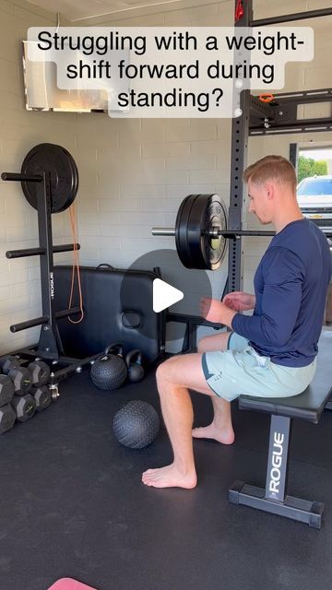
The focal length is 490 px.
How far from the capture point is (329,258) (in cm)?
158

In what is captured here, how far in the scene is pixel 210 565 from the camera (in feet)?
4.92

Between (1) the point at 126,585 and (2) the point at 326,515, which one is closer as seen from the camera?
(1) the point at 126,585

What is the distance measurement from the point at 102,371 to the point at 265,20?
6.42 ft

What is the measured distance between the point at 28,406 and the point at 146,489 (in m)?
0.85

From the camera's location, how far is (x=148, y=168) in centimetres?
348

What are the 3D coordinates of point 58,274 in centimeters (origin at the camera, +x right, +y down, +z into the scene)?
(-76, -15, 346)

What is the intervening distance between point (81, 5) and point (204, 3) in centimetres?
84

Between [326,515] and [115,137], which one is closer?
[326,515]

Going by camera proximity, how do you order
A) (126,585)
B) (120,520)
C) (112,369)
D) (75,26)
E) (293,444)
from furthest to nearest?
1. (75,26)
2. (112,369)
3. (293,444)
4. (120,520)
5. (126,585)

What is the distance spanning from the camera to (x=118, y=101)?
11.2 ft

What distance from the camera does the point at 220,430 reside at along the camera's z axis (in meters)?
2.20

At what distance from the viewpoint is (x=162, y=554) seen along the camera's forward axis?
154cm

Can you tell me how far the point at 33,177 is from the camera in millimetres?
2752

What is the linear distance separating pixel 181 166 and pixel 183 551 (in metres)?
2.48

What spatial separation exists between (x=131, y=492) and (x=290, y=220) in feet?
3.84

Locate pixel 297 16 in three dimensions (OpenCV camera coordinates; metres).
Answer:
(0.57, -1.21, 2.12)

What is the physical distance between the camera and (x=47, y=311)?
2.97 meters

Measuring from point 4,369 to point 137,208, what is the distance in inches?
61.9

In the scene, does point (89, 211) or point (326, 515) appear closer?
point (326, 515)

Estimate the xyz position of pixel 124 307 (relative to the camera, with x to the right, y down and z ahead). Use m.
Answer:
(-0.28, 0.08, 3.19)

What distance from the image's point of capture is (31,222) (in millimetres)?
3396

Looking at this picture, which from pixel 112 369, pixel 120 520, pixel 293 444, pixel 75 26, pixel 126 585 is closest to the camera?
pixel 126 585
